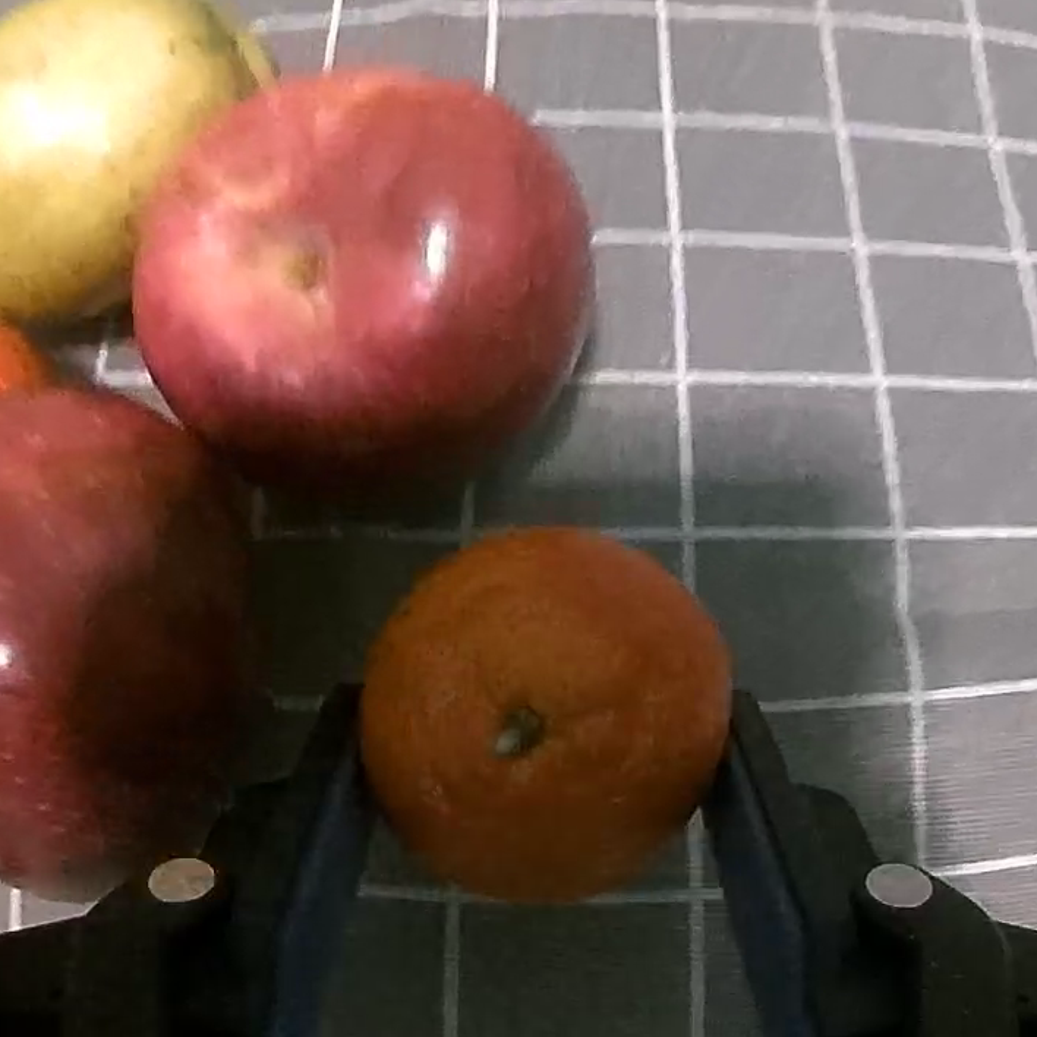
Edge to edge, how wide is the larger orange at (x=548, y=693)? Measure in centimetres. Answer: Close to 4.0 cm.
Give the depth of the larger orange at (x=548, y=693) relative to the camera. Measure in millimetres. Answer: 88 mm, roughly.
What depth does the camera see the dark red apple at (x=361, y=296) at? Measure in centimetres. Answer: 11.9 cm from the camera.
